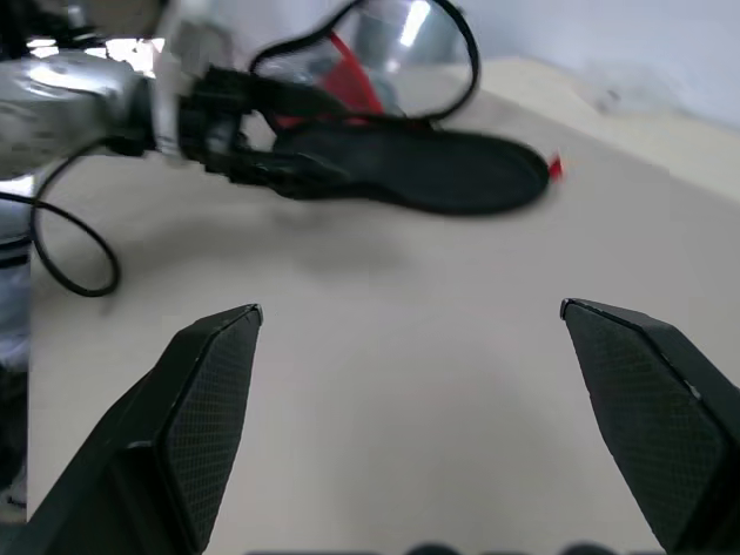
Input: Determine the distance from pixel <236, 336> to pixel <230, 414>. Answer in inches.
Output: approx. 0.6 in
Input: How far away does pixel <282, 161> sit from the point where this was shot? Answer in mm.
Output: approx. 295 mm
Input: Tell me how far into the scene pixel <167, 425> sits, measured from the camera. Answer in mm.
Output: approx. 60 mm
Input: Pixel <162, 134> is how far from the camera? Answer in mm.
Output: approx. 288 mm
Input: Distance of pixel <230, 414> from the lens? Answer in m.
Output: approx. 0.083 m
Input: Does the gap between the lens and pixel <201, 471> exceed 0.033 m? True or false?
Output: true
